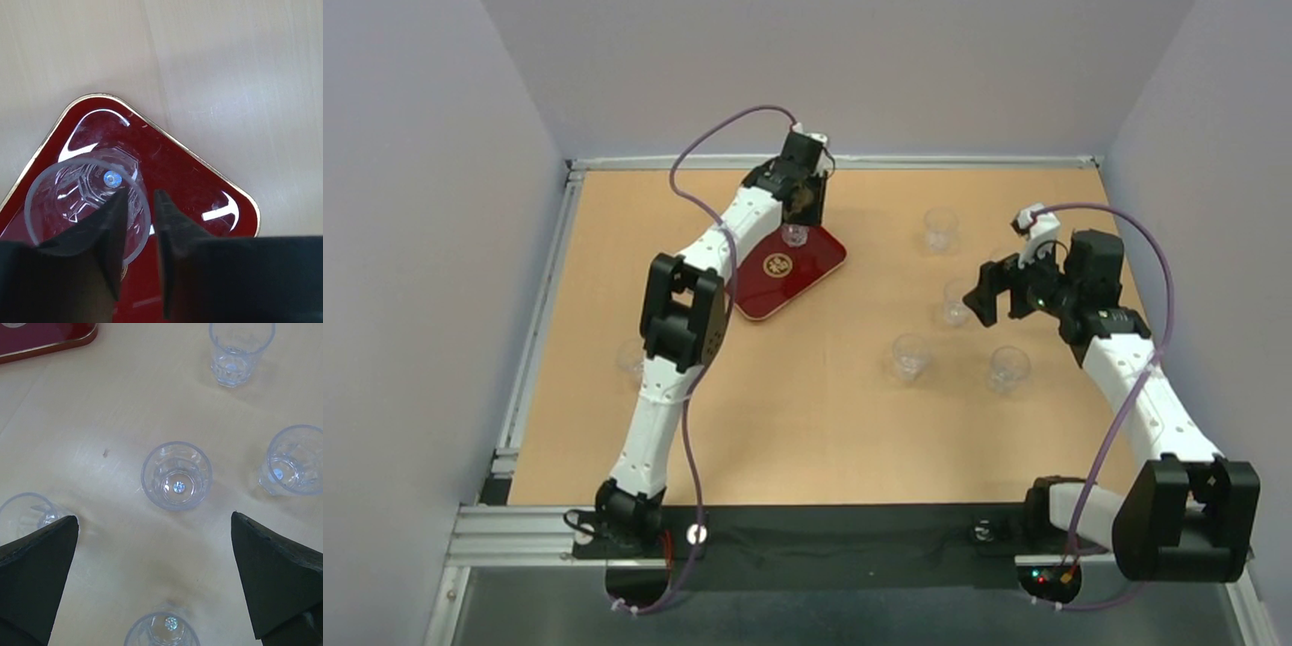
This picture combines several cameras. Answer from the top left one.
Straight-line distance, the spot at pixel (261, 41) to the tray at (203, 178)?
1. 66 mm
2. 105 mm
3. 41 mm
2
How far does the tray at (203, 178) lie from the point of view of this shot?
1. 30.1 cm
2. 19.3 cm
2
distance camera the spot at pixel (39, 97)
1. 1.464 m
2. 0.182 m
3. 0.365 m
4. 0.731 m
2
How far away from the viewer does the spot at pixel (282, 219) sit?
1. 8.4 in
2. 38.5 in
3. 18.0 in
1
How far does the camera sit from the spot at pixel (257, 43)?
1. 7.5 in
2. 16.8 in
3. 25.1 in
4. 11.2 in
1
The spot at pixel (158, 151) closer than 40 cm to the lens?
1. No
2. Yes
2
